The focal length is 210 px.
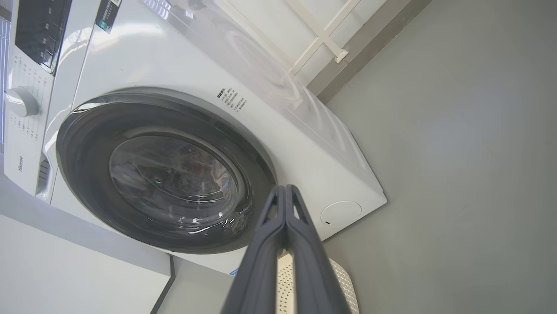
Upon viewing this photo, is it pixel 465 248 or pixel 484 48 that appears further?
pixel 484 48

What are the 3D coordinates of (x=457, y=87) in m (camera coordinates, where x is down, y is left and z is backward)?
(-0.187, -0.480, -0.552)

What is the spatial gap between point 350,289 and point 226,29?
2.084 feet

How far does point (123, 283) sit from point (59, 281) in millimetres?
357

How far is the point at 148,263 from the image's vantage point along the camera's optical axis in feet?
4.794

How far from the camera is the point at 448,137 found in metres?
0.496

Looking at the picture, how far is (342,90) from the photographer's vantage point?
1.057 metres

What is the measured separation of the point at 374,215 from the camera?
537 millimetres

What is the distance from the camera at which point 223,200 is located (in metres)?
0.566

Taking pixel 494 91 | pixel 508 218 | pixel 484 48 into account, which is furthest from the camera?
pixel 484 48

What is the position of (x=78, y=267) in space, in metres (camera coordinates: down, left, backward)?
(0.682, 1.233, -1.253)

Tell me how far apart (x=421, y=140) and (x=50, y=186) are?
2.974 feet

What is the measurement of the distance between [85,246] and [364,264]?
5.292ft

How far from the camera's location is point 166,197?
1.861ft

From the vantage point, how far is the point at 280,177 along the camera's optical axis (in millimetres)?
453

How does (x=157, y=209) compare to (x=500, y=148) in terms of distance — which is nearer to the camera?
(x=500, y=148)

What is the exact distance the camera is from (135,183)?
1.679 ft

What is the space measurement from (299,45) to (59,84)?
3.081 ft

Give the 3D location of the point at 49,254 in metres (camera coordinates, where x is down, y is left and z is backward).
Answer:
(0.575, 1.352, -1.180)

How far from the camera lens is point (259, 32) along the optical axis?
1001 millimetres

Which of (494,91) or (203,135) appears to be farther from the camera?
(494,91)

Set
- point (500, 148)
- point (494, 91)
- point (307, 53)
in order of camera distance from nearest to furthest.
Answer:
point (500, 148) → point (494, 91) → point (307, 53)

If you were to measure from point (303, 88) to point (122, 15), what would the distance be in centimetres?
48.2
